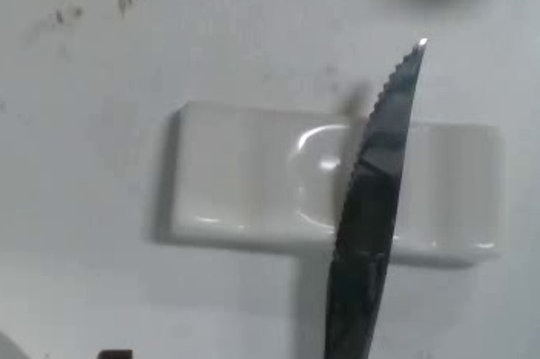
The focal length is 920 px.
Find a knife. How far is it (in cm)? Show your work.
Pixel: (365, 233)
Edges: (329, 275), (382, 286)
Apparent span = √((382 - 329)² + (286 - 275)²) = 54 px
Real span ≈ 1.7 cm
Depth = focal length × real span / apparent span = 920 × 1.7 / 54 = 29.0 cm
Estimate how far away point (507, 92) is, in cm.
30.9
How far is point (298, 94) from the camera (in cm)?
30.6
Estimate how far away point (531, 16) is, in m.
0.31
